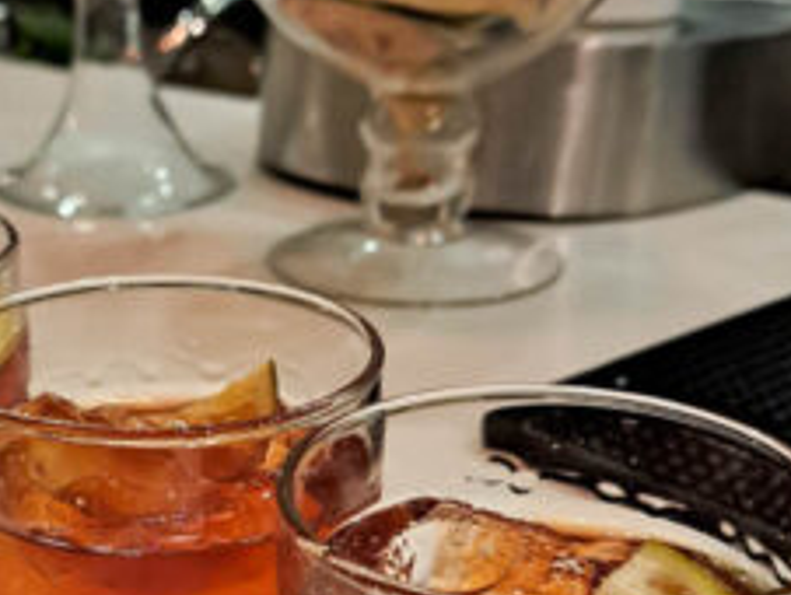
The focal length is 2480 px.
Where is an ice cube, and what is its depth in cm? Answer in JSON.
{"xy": [481, 554], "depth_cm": 38.9}
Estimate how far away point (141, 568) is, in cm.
39.7
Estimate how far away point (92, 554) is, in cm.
39.6
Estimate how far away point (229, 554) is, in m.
0.397
